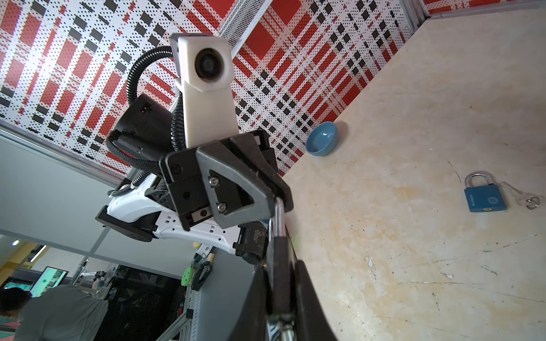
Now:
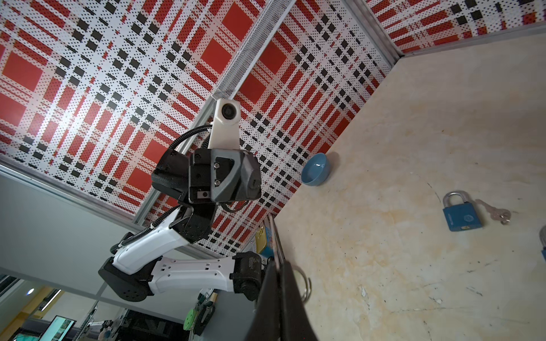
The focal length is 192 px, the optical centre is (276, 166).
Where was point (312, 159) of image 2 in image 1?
[318, 128]
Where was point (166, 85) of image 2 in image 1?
[158, 26]
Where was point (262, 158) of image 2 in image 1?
[264, 122]
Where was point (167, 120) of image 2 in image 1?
[160, 71]
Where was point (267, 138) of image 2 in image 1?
[271, 101]
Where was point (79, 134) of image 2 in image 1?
[53, 79]
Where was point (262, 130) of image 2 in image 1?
[267, 92]
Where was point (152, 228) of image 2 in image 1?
moved
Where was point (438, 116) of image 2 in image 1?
[466, 91]
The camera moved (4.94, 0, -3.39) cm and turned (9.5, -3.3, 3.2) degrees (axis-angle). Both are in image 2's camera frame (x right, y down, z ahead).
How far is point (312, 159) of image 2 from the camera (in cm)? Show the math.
Match in image 1: (318, 128)
Lens distortion: small
Corrected for the turn = (318, 128) rotated by (-9.5, 3.3, -3.2) degrees = (328, 157)
Disparity in x = 328 - 312 = 16 px
Pixels from centre = 328 - 276 = 52 px
Depth = (focal length × move right - pixels from centre × move ahead) / disparity = (192 × 4.94 - 52 × (-3.39)) / 16 = (948.48 - (-176.28)) / 16 = 1124.76 / 16 = 70.3 cm
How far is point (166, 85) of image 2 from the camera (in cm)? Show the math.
Match in image 1: (158, 26)
Lens distortion: small, but non-square pixels can throw off triangulation
Estimated depth ≈ 60.1 cm
